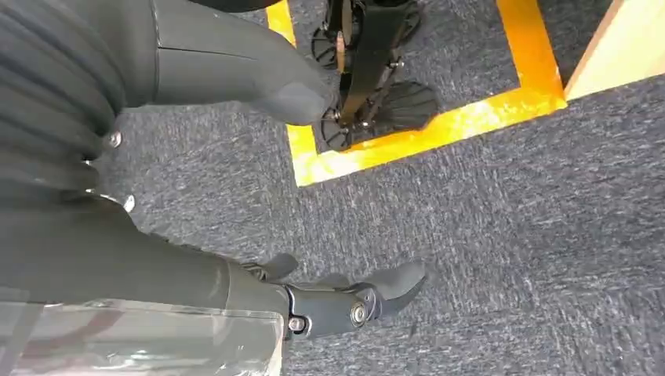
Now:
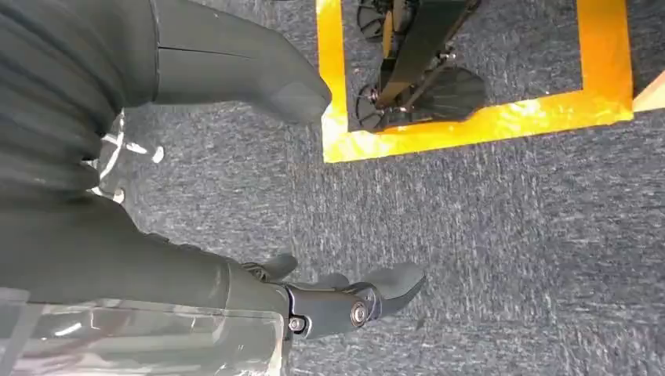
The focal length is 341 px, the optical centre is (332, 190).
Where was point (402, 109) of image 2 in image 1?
[364, 124]
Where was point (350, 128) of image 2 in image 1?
[319, 150]
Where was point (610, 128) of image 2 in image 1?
[550, 117]
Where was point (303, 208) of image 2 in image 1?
[282, 234]
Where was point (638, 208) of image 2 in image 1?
[589, 184]
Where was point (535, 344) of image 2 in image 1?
[524, 329]
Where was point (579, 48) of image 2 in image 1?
[510, 53]
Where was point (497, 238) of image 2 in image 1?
[471, 232]
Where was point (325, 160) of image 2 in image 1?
[298, 184]
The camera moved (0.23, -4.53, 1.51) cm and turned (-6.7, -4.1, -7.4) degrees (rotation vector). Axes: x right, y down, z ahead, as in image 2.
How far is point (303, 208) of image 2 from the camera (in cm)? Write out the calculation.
In image 1: (282, 234)
Lens distortion: small
With the camera's turn undone = (282, 234) rotated by (6.7, 4.1, 7.4) degrees = (304, 189)
Shift in y = 189 - 208 = -19 px
Pixels from centre = 189 - 190 = -1 px
Depth = (focal length * move down - pixels from centre * move ahead) / shift = (341 * (-4.53) - (-1) * 1.51) / (-19) = (-1544.73 - (-1.51)) / (-19) = -1543.22 / (-19) = 81.2 cm
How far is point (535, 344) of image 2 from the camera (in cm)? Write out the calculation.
In image 1: (524, 329)
Lens distortion: small
With the camera's turn undone = (524, 329) rotated by (6.7, 4.1, 7.4) degrees = (531, 314)
Shift in y = 314 - 344 = -30 px
Pixels from centre = 314 - 190 = 124 px
Depth = (focal length * move down - pixels from centre * move ahead) / shift = (341 * (-4.53) - 124 * 1.51) / (-30) = (-1544.73 - 187.24) / (-30) = -1731.97 / (-30) = 57.7 cm
